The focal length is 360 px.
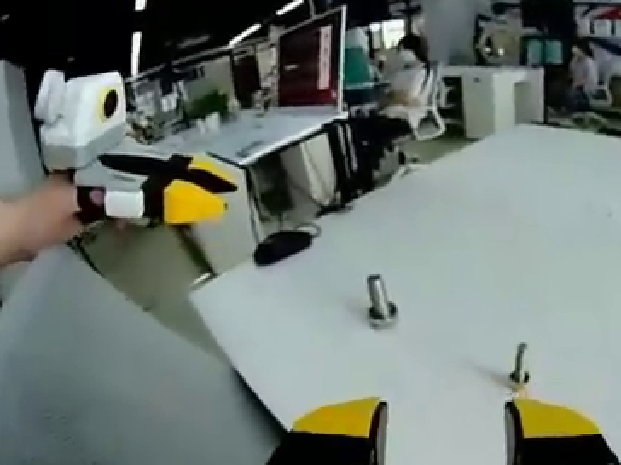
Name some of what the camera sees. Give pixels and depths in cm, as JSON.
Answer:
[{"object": "slim metal threaded stud", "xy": [519, 368], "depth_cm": 26.2}]

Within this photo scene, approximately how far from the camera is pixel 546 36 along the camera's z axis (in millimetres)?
3437

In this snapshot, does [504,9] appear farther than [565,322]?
Yes

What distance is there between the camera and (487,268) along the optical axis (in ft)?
1.474

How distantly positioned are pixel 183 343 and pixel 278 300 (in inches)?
6.66

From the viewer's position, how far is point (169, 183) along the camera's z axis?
259 mm

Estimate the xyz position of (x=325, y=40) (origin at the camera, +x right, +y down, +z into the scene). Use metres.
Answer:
(0.005, -0.442, 0.756)

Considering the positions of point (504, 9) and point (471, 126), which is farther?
point (504, 9)

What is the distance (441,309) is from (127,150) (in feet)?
1.258

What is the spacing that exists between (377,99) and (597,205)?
2472 millimetres

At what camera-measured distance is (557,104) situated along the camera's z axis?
141.51 inches

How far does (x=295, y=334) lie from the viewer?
0.448m

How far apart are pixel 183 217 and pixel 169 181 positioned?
0.031 metres

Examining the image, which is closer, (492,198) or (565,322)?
(565,322)

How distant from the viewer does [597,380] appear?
0.239 m

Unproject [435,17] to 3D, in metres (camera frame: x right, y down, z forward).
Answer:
(1.711, -3.451, 4.752)

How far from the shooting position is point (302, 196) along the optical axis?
2688 millimetres

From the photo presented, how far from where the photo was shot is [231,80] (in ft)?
15.576
